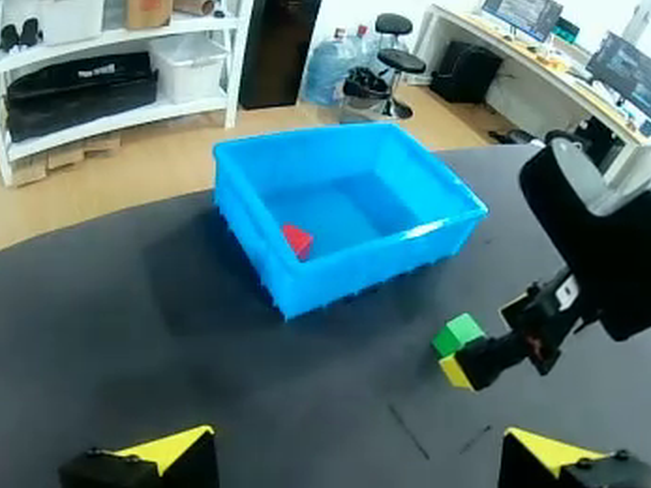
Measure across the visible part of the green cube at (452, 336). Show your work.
Actual size ≈ 4.3 cm
Edges: (433, 347), (476, 323)
Apparent size = √((476 - 433)² + (347 - 323)²) = 49 px
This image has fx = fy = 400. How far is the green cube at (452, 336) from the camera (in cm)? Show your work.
Depth = focal length × actual size / apparent size = 400 × 4.3 / 49 = 35.1 cm
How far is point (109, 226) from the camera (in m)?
0.328
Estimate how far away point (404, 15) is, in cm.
211.1
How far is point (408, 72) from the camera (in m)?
2.041
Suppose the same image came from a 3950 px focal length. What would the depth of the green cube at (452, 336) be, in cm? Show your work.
Depth = focal length × actual size / apparent size = 3950 × 4.3 / 49 = 346.6 cm
